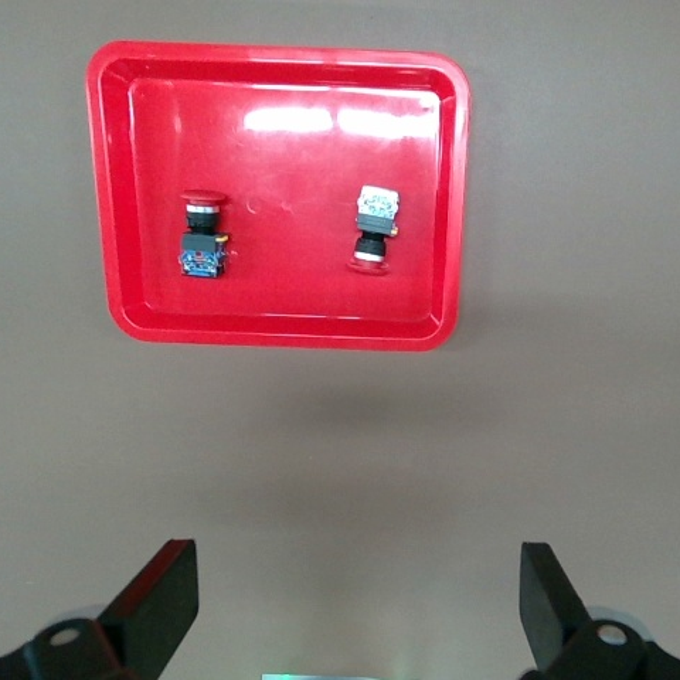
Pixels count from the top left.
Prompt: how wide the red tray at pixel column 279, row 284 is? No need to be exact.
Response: Roughly 33 centimetres.

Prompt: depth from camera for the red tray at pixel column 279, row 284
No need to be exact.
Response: Roughly 54 centimetres.

